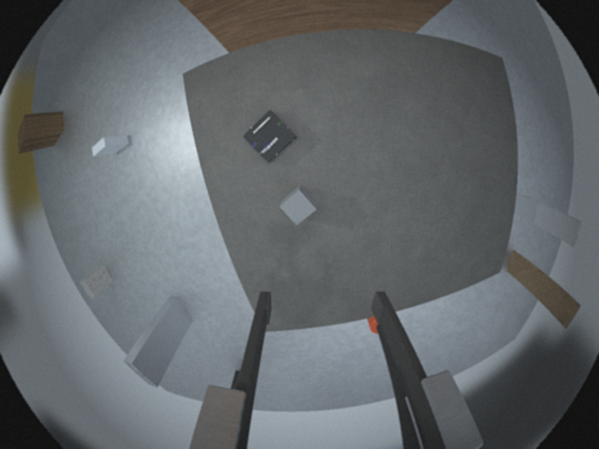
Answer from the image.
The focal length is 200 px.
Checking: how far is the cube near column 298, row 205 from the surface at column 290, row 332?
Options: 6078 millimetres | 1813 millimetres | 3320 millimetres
1813 millimetres
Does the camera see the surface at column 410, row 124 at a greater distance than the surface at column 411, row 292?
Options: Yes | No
No
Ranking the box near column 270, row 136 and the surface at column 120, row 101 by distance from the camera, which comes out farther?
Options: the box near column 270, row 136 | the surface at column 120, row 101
the surface at column 120, row 101
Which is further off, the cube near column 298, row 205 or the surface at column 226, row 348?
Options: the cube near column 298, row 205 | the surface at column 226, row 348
the surface at column 226, row 348
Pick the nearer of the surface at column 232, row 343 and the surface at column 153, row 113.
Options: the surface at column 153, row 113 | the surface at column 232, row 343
the surface at column 153, row 113
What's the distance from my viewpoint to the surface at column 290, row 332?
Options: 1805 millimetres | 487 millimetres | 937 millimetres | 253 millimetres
1805 millimetres
